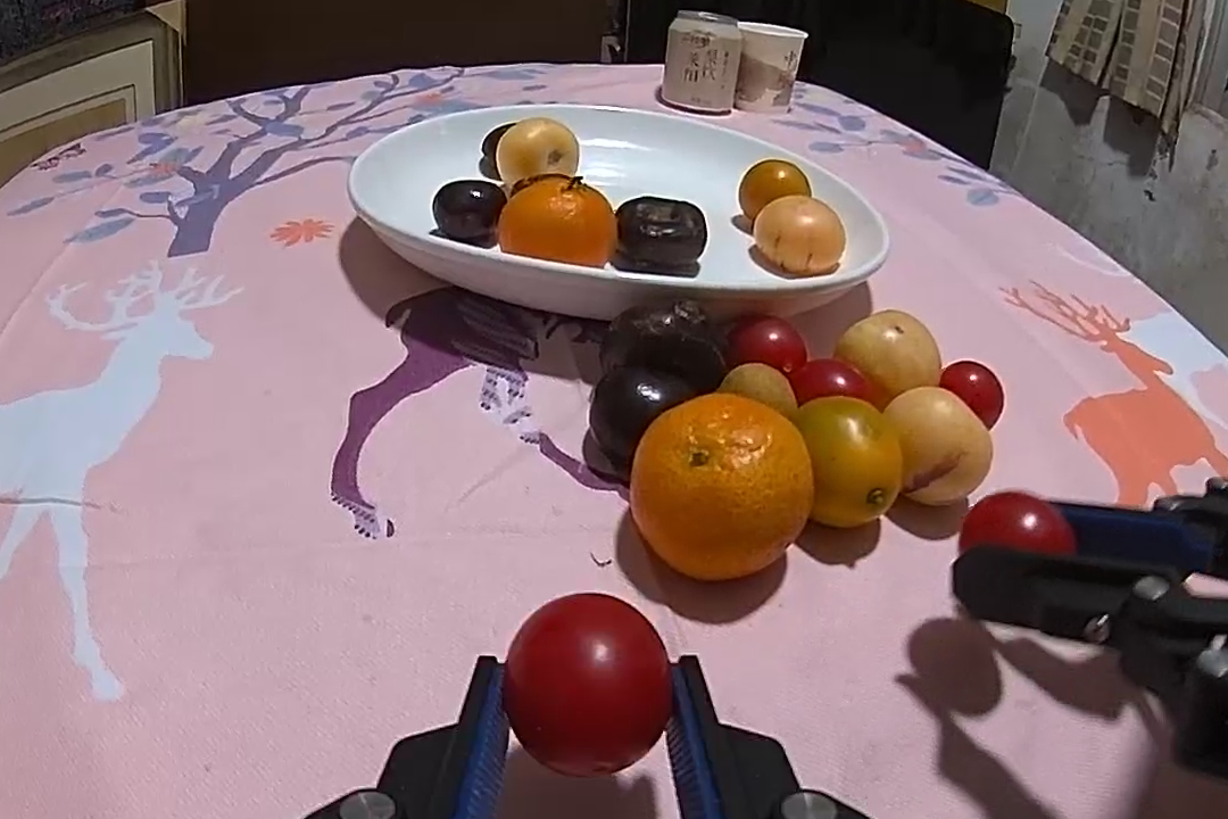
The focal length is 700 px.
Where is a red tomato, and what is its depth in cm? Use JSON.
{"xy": [585, 669], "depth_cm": 10.6}
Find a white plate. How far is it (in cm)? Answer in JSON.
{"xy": [636, 150], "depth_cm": 38.9}
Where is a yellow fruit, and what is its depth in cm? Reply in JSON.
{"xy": [894, 350], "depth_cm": 21.4}
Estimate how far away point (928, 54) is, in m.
1.22
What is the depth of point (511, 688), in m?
0.11
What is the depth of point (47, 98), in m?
0.87
